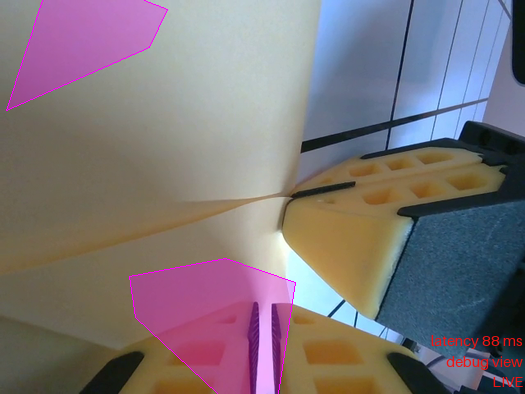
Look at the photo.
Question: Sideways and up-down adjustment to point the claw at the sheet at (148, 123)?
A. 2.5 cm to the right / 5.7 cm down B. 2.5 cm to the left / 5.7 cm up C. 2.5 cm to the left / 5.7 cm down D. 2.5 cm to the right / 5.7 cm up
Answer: B

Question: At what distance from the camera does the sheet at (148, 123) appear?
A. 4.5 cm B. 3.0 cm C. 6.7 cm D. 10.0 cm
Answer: C

